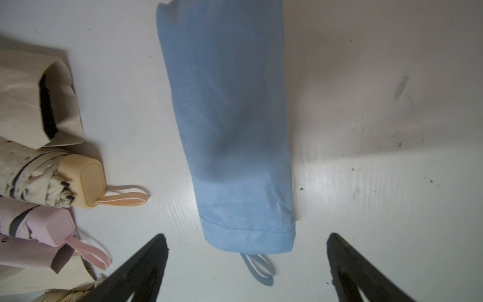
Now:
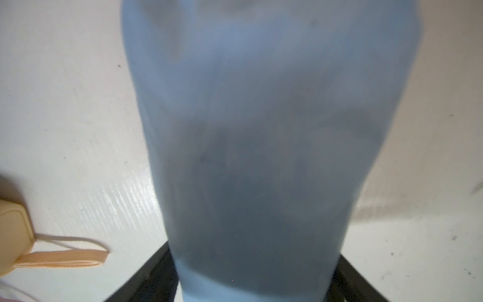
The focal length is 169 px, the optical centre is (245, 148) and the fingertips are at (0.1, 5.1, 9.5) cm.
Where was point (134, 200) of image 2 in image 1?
[165, 152]
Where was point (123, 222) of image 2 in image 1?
[158, 170]
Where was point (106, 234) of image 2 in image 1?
[148, 181]
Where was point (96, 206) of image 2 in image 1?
[142, 158]
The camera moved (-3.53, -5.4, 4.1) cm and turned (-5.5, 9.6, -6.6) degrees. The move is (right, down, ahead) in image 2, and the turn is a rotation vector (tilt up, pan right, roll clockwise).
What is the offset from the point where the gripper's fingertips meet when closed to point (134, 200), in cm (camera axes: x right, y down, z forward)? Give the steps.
In image 1: (165, 152)
Lens distortion: small
Without the rotation = (165, 152) rotated by (5.5, -9.6, 6.6) degrees = (128, 123)
Disparity in y = 123 - 200 = -77 px
Pixels from centre = 123 - 148 = -25 px
Depth = (focal length * move down - pixels from centre * move ahead) / disparity = (169 * (-5.4) - (-25) * 4.1) / (-77) = (-912.6 - (-102.5)) / (-77) = -810.1 / (-77) = 10.5 cm
Right of the camera = (x - centre x) * depth / focal length = (134 - 245) * 10.5 / 169 = -6.9 cm
Down from the camera = (y - centre y) * depth / focal length = (200 - 148) * 10.5 / 169 = 3.2 cm
Offset = (right, down, depth) - fingertips = (-6.9, 3.2, 10.5) - (0.1, 5.1, 9.5) = (-7.0, -1.9, 1.0) cm
Between the fingers? no
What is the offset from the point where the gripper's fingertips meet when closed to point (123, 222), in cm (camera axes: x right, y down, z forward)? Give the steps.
In image 1: (158, 170)
Lens distortion: small
Without the rotation = (158, 170) rotated by (5.5, -9.6, 6.6) degrees = (118, 142)
Disparity in y = 142 - 222 = -80 px
Pixels from centre = 142 - 148 = -6 px
Depth = (focal length * move down - pixels from centre * move ahead) / disparity = (169 * (-5.4) - (-6) * 4.1) / (-80) = (-912.6 - (-24.6)) / (-80) = -888 / (-80) = 11.1 cm
Right of the camera: about -8.1 cm
Down from the camera: about 4.6 cm
Offset = (right, down, depth) - fingertips = (-8.1, 4.6, 11.1) - (0.1, 5.1, 9.5) = (-8.2, -0.5, 1.6) cm
Between the fingers? no
